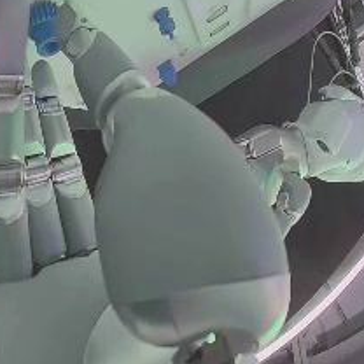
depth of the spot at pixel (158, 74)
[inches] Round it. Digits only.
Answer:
12
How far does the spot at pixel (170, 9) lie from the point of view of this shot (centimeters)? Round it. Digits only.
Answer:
18
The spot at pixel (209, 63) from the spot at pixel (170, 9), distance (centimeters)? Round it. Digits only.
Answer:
23
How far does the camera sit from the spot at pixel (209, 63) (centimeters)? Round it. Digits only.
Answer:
40
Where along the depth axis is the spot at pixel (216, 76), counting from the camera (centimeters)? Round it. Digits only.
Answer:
51
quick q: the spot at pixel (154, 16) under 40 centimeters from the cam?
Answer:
Yep
